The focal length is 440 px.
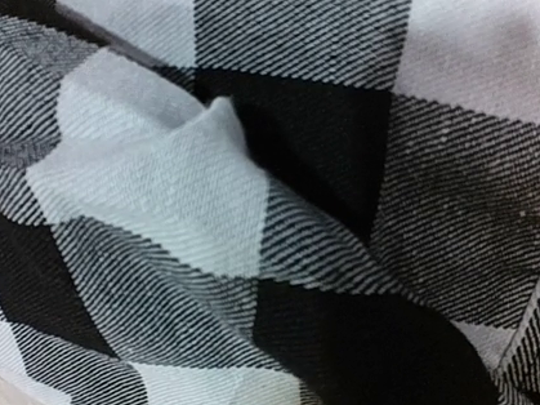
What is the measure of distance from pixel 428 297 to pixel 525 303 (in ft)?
0.060

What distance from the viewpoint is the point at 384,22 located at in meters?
0.064

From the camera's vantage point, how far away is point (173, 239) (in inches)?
2.78

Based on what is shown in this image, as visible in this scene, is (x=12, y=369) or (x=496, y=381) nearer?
(x=496, y=381)

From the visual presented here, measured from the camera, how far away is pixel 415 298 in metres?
0.077

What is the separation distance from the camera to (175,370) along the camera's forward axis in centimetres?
8.8

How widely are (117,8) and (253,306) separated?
6.3cm

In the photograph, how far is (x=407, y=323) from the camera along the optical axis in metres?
0.069

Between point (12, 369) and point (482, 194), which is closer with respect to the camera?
point (482, 194)

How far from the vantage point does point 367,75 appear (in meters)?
0.068

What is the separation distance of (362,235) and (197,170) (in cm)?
3.1

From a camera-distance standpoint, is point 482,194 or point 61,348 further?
point 61,348

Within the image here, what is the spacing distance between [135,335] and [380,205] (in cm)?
5.5

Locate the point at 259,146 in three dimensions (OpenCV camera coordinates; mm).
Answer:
(-2, -10, 79)

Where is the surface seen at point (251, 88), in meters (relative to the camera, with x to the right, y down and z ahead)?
(-0.003, -0.021, 0.077)

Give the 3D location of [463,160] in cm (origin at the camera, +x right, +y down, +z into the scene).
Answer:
(3.1, -0.7, 6.7)

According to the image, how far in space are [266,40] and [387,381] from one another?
0.063 m

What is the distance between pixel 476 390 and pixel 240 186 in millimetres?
55

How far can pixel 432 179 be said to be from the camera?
0.230 ft

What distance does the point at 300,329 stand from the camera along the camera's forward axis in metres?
0.070

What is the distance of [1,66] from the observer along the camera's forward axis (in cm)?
6.9
